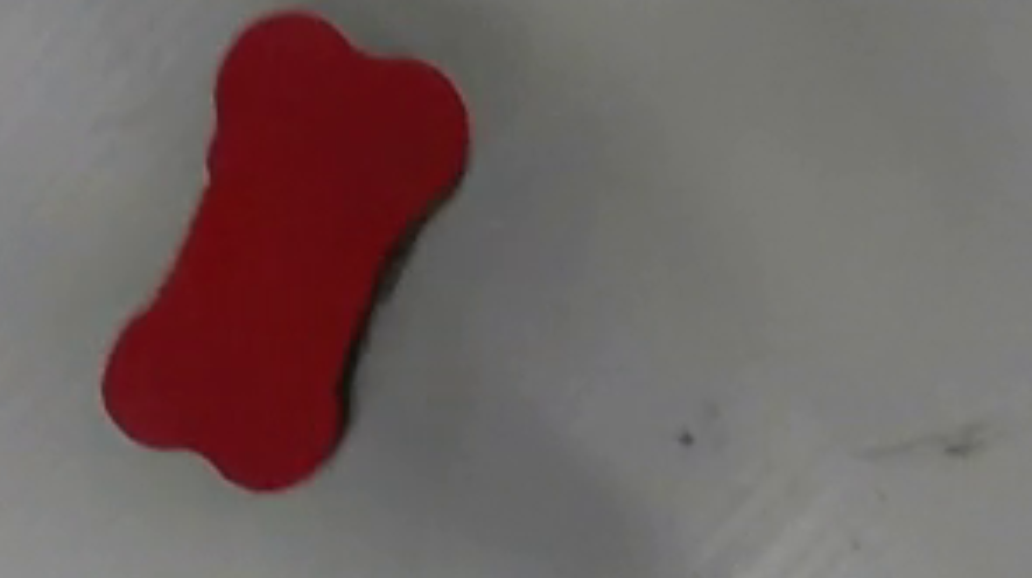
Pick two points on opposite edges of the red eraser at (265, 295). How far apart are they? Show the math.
Real size ≈ 6.9 cm
Edge pixels: (200, 449), (368, 56)
Size in pixels = sqrt((368 - 200)^2 + (449 - 56)^2) = 427 px
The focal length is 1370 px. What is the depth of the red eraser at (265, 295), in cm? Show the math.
Depth = focal length * real size / size in pixels = 1370 * 6.9 / 427 = 22.1 cm
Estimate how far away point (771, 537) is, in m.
0.237
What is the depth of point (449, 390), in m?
0.234
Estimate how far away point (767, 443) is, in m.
0.235
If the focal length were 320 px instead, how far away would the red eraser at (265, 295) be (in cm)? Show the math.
Depth = focal length * real size / size in pixels = 320 * 6.9 / 427 = 5.2 cm
